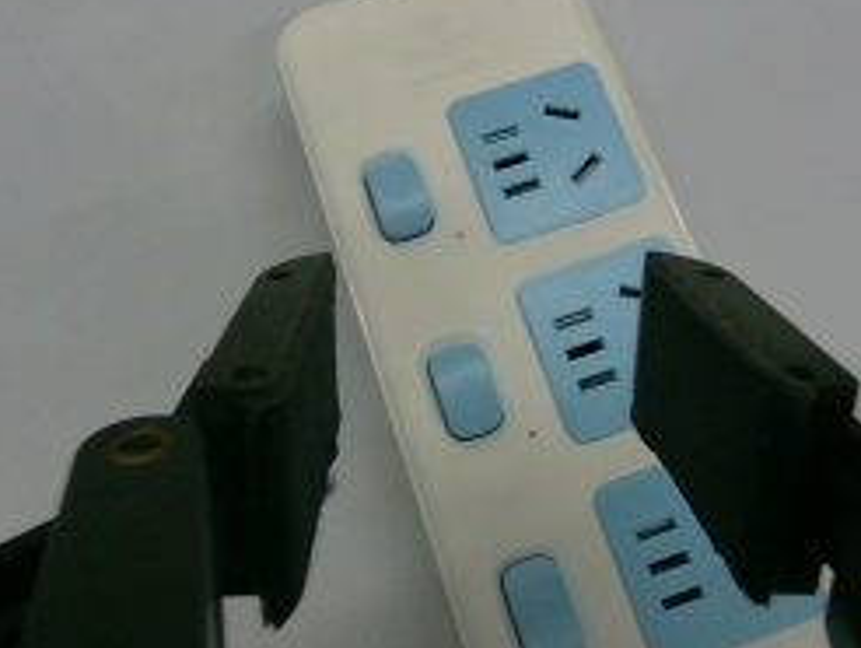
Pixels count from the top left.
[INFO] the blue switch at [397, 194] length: 1.9 cm
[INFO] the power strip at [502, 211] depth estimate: 15.8 cm
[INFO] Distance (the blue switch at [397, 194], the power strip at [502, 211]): 2.2 cm
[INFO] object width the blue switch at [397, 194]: 1.2 cm
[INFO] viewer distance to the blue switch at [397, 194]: 15.8 cm
